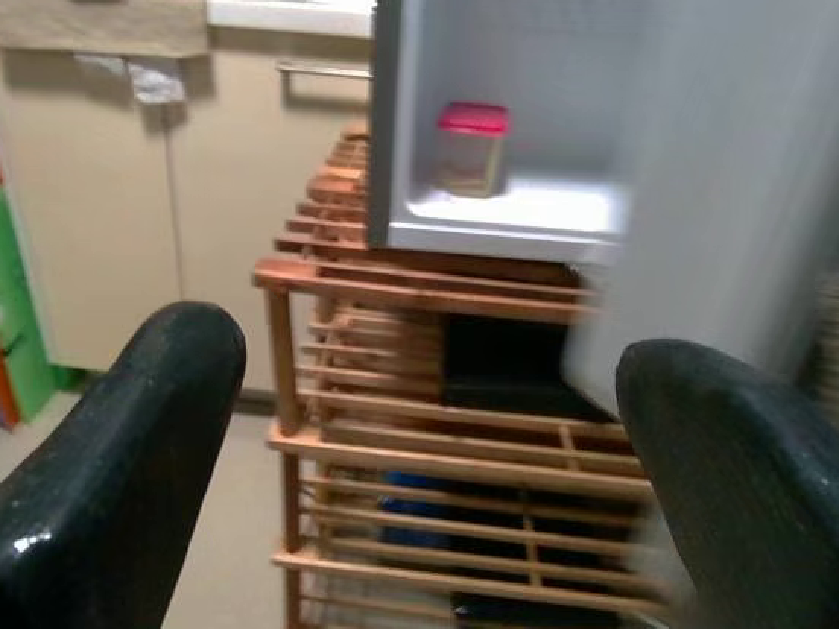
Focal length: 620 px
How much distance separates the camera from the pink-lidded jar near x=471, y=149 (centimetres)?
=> 56.2cm
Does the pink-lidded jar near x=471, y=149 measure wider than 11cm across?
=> nope
